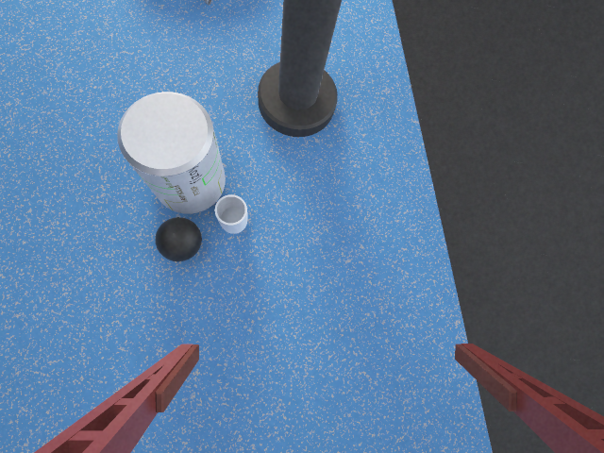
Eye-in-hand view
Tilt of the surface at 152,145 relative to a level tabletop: 0 degrees
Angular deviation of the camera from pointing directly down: 16 degrees
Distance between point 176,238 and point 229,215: 6.4 cm
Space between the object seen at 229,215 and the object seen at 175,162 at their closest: 1.2 cm
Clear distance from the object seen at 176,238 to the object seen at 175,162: 1.0 cm
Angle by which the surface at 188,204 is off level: 90 degrees
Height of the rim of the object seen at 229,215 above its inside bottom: 3.1 cm
